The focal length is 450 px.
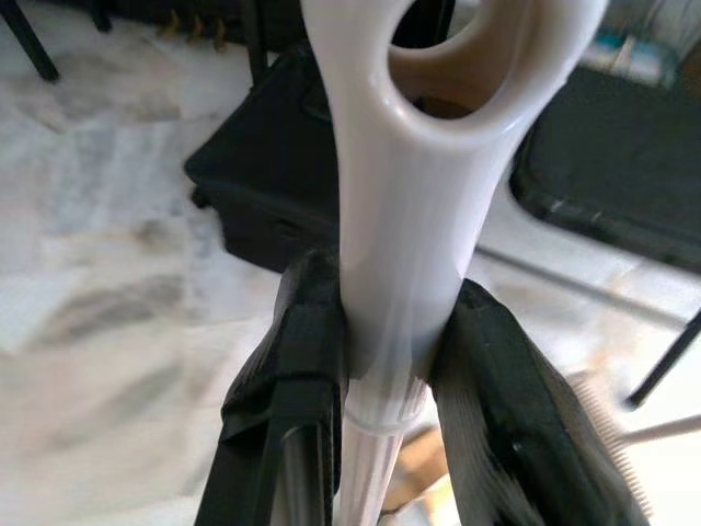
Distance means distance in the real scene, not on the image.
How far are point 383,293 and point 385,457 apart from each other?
7.3 centimetres

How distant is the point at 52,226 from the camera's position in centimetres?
94.0

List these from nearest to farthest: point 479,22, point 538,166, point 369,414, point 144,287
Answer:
point 479,22
point 369,414
point 538,166
point 144,287

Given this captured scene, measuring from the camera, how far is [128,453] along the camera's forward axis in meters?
0.763

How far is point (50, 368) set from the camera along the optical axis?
813mm

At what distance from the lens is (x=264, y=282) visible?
2.959ft

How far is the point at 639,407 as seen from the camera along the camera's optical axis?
83.1 centimetres

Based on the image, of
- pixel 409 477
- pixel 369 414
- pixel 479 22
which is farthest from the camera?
pixel 409 477

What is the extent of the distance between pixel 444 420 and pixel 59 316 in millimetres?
962

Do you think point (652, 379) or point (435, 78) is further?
point (652, 379)

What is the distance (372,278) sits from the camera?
0.231ft

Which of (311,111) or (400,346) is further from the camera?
(311,111)

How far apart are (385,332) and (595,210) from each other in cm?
55.3

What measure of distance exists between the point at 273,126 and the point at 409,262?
81.8 cm

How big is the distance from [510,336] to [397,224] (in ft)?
0.084

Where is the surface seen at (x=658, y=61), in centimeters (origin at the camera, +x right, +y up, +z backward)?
(70.1, 46.1, -102.4)

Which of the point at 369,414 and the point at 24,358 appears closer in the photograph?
the point at 369,414

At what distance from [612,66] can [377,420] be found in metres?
1.151

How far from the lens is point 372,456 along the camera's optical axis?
12.3 centimetres

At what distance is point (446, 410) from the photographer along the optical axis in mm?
79

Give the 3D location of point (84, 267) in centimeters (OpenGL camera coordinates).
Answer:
(-53.7, -0.9, -89.6)

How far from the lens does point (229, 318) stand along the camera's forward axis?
2.822ft

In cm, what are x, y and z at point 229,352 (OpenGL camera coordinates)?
(-22.9, -16.5, -83.1)
